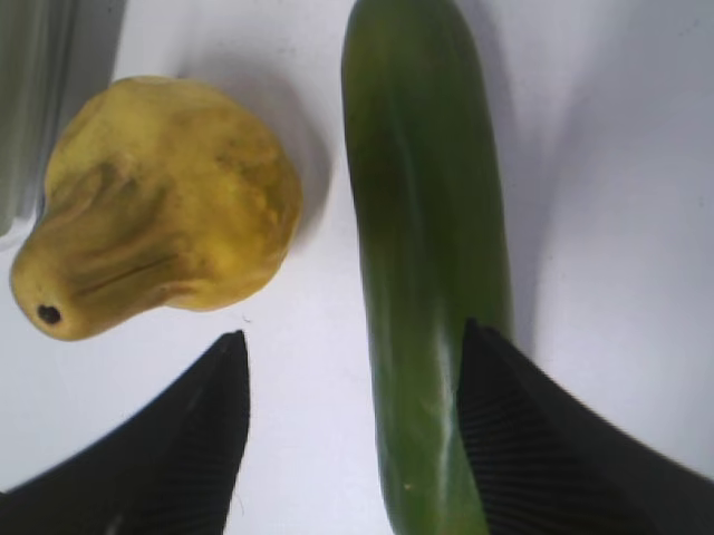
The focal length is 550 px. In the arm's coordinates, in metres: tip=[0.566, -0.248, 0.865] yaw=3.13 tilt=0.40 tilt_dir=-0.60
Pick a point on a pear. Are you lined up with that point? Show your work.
Pear: pixel (167, 206)
Spot straight below the gripper: (388, 318)
Offset right in the picture: about -0.053 m
Offset up in the picture: about 0.031 m
Picture right, in the arm's axes = (cos(yaw), sin(yaw)) = (cos(3.13), sin(3.13)) = (-1.000, 0.012)
Picture up, in the arm's axes = (-sin(yaw), cos(yaw)) = (-0.012, -1.000)
Move = offset right * picture right + offset up * picture up = -0.053 * (-1.000, 0.012) + 0.031 * (-0.012, -1.000) = (0.053, -0.032) m
New position = tip + move = (0.566, -0.248) + (0.053, -0.032) = (0.619, -0.280) m
Distance to move = sqrt(0.053^2 + (-0.032)^2) = 0.062 m
Lined up (within 0.02 m)? 0.062 >= 0.02, so no
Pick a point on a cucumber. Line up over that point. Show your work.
Cucumber: pixel (424, 167)
Spot straight below the gripper: (388, 318)
Offset right in the picture: about 0.009 m
Offset up in the picture: about 0.041 m
Picture right, in the arm's axes = (cos(yaw), sin(yaw)) = (cos(3.13), sin(3.13)) = (-1.000, 0.012)
Picture up, in the arm's axes = (-sin(yaw), cos(yaw)) = (-0.012, -1.000)
Move = offset right * picture right + offset up * picture up = 0.009 * (-1.000, 0.012) + 0.041 * (-0.012, -1.000) = (-0.009, -0.041) m
New position = tip + move = (0.566, -0.248) + (-0.009, -0.041) = (0.557, -0.289) m
Distance to move = sqrt((-0.009)^2 + (-0.041)^2) = 0.042 m
Already lined up (within 0.02 m)? 0.042 >= 0.02, so no
